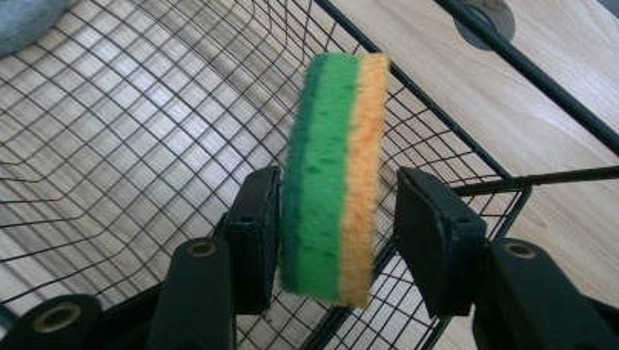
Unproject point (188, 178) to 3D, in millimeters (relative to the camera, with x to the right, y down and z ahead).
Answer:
(-66, 2, 181)

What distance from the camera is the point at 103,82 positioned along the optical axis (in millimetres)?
182

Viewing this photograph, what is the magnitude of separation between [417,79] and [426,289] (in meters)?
0.17

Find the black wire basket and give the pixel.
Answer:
(139, 141)

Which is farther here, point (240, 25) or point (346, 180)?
point (240, 25)

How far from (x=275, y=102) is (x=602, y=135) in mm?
151

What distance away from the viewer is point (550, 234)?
215mm

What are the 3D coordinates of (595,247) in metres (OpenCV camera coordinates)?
(0.189, 0.048, 0.220)

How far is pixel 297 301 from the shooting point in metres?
0.18

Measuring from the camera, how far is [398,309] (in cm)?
18.0

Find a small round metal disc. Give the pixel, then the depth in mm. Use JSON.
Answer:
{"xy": [483, 6], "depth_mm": 247}

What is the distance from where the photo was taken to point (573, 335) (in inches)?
1.84

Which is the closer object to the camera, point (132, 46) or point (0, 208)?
point (0, 208)

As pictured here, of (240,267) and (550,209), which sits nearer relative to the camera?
(240,267)

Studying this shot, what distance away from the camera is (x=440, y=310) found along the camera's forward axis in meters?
0.07

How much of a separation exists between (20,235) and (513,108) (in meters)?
0.30

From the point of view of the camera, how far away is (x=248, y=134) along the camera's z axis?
19.1 centimetres

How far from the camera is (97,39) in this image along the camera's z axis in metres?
0.18

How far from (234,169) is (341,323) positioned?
0.10 metres
